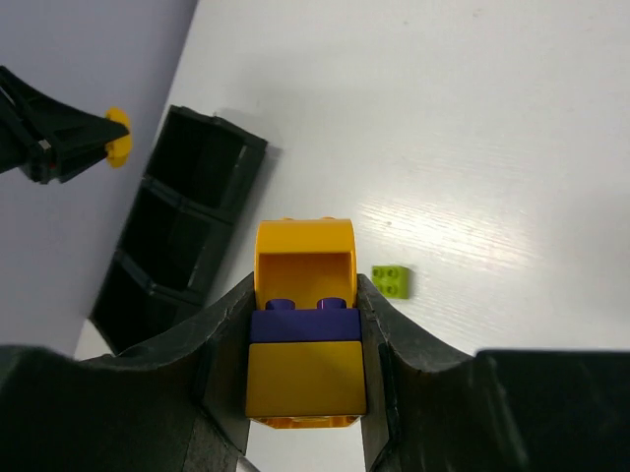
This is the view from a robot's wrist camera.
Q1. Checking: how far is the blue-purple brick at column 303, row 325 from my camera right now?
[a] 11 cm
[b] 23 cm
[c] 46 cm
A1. a

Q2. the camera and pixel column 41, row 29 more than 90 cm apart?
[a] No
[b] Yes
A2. a

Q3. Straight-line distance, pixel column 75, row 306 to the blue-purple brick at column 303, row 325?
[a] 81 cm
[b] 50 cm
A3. a

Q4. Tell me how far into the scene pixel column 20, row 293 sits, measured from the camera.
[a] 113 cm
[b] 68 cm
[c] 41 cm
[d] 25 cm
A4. b

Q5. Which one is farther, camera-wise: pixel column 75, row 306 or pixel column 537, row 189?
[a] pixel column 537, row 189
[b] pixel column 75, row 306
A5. b

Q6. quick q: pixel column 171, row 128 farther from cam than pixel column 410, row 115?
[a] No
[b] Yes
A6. b

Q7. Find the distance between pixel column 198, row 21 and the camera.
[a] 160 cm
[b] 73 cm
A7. b

